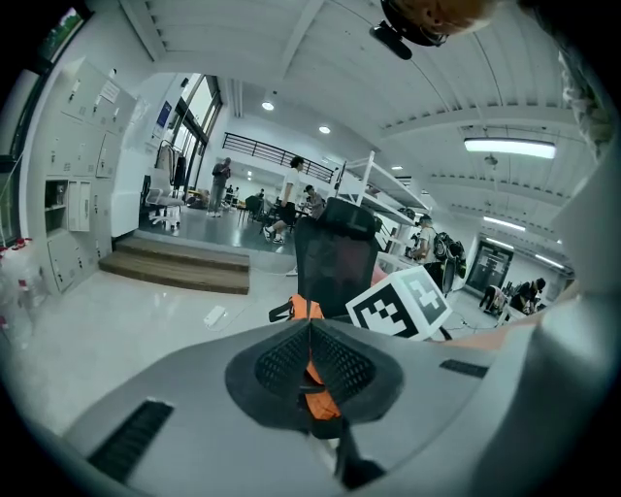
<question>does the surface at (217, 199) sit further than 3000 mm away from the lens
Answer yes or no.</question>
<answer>Yes</answer>
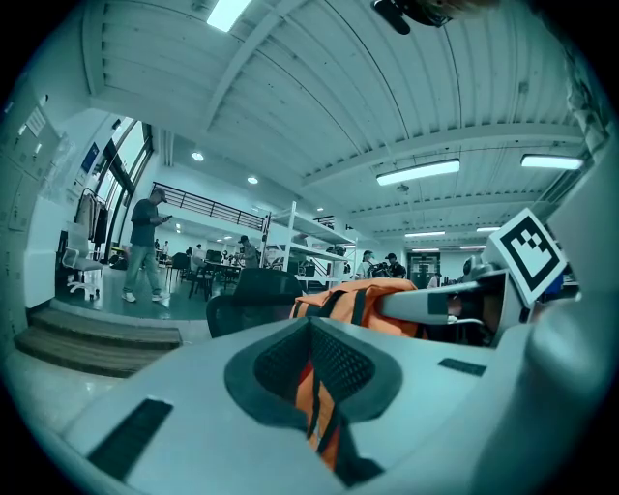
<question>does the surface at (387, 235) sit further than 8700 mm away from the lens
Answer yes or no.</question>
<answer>No</answer>
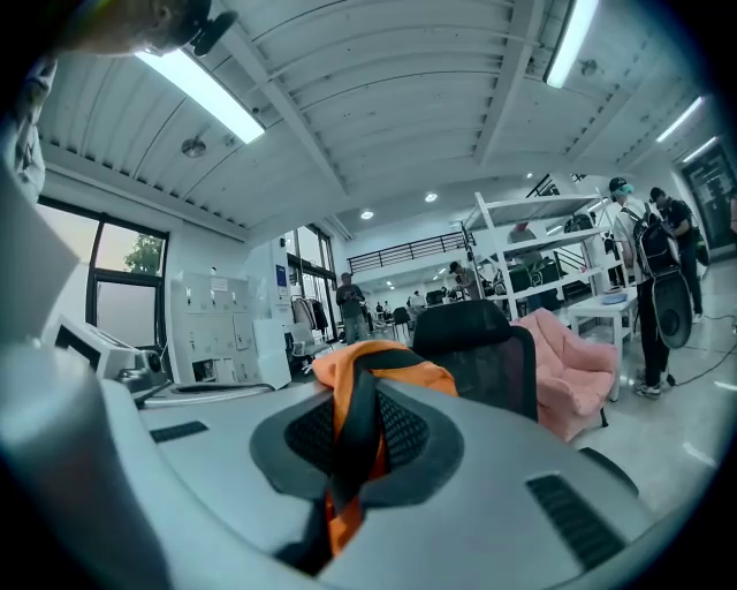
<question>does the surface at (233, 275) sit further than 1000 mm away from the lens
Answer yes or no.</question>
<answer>Yes</answer>
